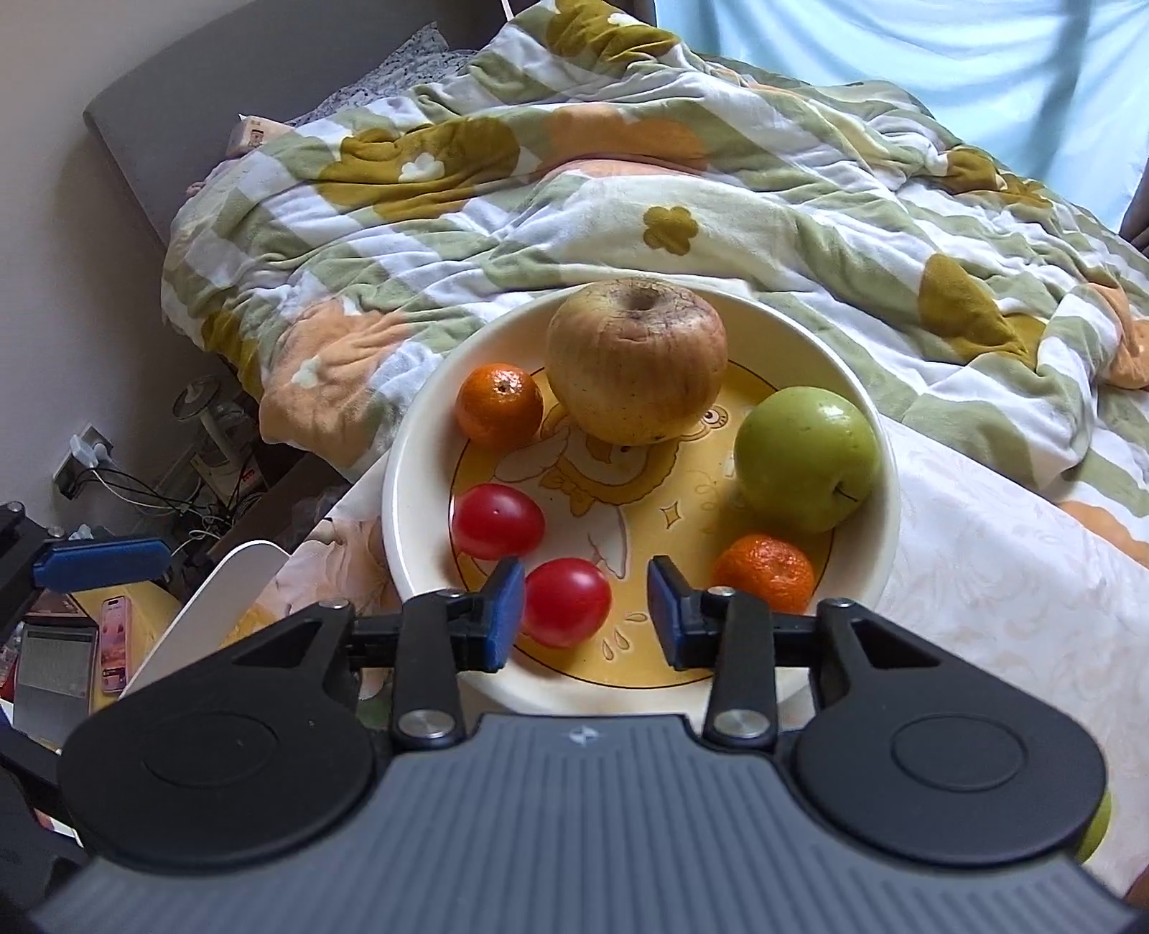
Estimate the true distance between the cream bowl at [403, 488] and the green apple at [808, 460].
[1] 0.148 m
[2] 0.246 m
1
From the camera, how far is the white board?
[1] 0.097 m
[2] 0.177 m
2
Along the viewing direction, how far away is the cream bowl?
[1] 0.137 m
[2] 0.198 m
2
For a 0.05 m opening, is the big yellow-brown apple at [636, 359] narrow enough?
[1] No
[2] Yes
1
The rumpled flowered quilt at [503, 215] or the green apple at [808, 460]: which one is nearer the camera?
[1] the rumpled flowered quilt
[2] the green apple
2
